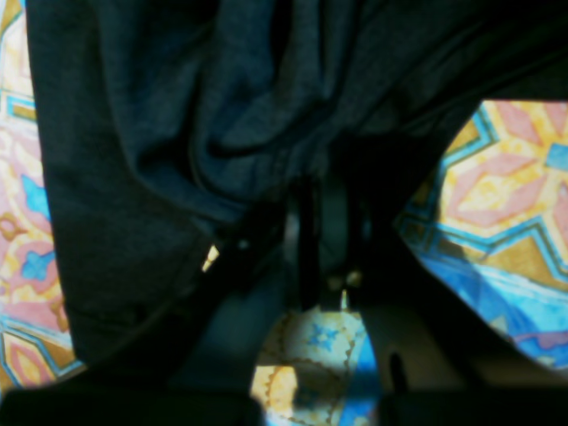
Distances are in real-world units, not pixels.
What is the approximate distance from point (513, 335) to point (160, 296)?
0.441 feet

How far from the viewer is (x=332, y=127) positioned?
0.103 metres

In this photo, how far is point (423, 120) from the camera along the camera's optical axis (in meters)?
0.096

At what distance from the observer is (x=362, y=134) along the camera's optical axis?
101mm

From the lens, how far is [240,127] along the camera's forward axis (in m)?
0.110

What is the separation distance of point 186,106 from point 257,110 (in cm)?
2.4

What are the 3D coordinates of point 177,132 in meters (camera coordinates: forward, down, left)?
(0.115, -0.027, 0.036)

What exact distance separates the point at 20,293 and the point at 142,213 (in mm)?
88

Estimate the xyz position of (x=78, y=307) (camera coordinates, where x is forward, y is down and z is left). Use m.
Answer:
(0.145, 0.040, 0.084)

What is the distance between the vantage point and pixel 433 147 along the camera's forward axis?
0.098 metres

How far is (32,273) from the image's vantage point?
6.33 inches

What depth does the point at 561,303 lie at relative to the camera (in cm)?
10.0

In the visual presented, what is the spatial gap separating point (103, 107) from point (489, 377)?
0.137 meters

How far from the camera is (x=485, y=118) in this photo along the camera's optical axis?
95mm

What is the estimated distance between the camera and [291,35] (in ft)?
0.327

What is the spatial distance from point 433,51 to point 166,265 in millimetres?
119

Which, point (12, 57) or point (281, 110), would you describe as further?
point (12, 57)

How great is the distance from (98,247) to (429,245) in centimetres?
12.8

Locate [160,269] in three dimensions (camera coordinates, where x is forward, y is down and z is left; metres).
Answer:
(0.131, 0.022, 0.047)

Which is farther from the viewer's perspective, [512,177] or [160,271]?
[160,271]

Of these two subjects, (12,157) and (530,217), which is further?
(12,157)
